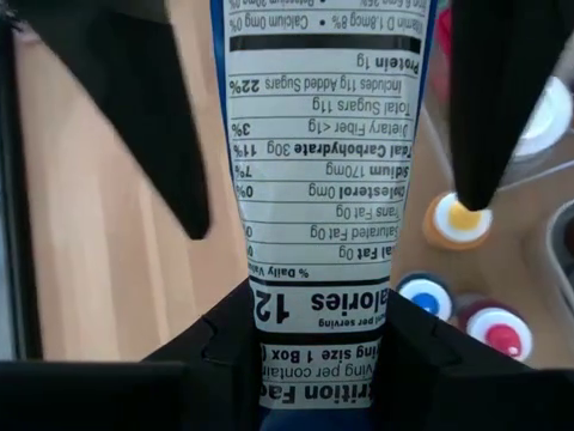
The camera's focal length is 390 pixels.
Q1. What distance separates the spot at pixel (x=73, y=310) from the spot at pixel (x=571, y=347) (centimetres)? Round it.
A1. Approximately 43 cm.

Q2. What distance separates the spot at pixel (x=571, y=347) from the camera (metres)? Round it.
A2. Close to 0.27 m.

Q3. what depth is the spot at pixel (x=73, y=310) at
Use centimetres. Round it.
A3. Roughly 39 cm from the viewpoint.

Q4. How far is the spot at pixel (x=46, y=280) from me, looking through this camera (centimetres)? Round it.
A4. About 40 cm.

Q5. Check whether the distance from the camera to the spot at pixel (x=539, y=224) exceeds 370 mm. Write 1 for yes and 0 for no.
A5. 0

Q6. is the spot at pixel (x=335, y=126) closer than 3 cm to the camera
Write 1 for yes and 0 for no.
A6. 0

